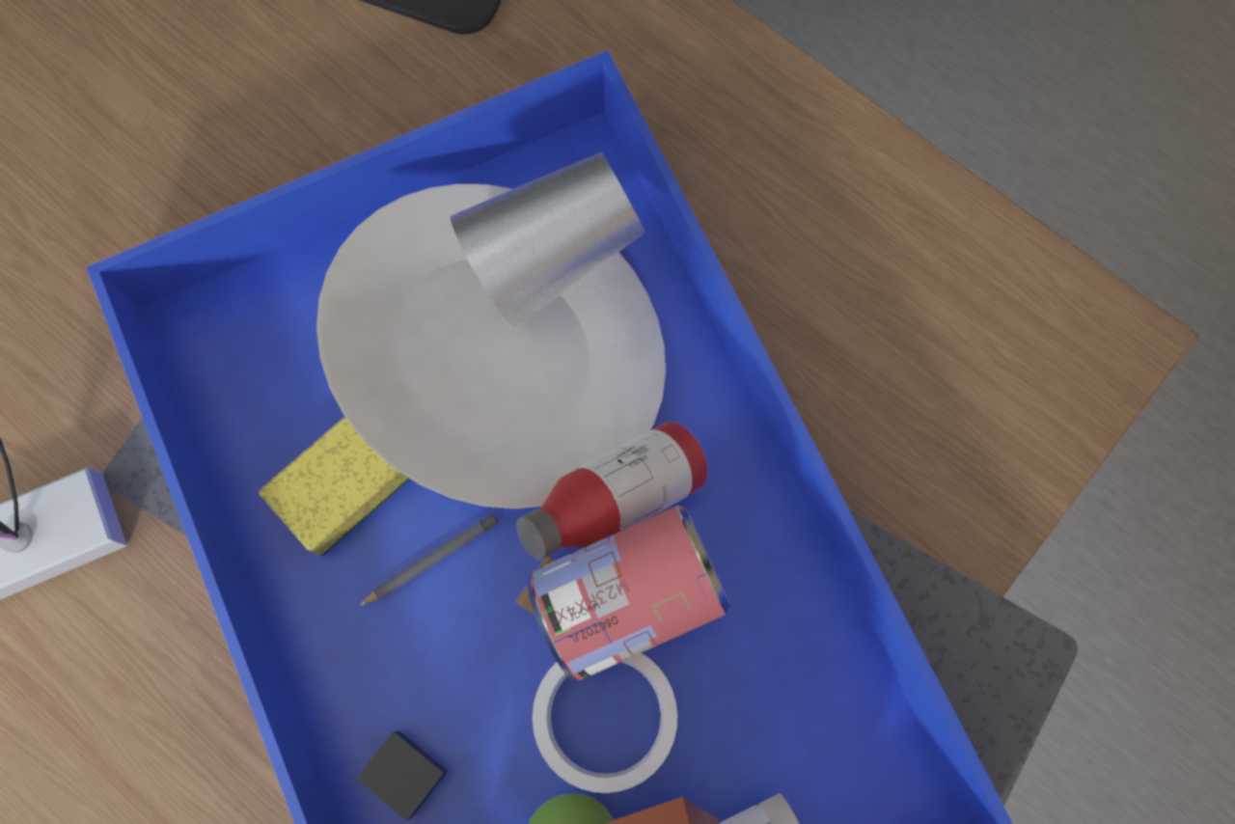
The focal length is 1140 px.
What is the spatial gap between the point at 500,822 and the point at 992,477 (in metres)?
0.425

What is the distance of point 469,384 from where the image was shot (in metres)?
0.799

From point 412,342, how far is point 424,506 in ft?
0.392

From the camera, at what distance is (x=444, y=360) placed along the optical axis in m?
0.800

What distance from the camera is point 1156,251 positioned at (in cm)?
161.1

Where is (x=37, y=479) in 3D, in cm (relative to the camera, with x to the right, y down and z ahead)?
(-42.3, 4.9, 83.0)

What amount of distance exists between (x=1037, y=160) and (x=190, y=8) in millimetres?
1198

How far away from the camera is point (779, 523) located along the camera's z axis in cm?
81.7

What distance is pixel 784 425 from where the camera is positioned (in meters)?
0.782

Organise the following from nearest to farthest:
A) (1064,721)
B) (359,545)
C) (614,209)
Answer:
(614,209) < (359,545) < (1064,721)

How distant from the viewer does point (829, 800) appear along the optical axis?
770 mm

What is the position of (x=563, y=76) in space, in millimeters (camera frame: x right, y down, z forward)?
(-39, -244, 827)

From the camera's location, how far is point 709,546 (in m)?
0.813

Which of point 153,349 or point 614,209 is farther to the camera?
point 153,349

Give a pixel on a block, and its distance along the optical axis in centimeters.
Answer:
(401,775), 75.3 centimeters

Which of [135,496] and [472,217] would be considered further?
[135,496]

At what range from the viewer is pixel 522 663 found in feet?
2.602

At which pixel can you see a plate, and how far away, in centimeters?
(477, 370), 80.6 centimeters

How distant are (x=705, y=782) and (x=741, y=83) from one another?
0.534 metres
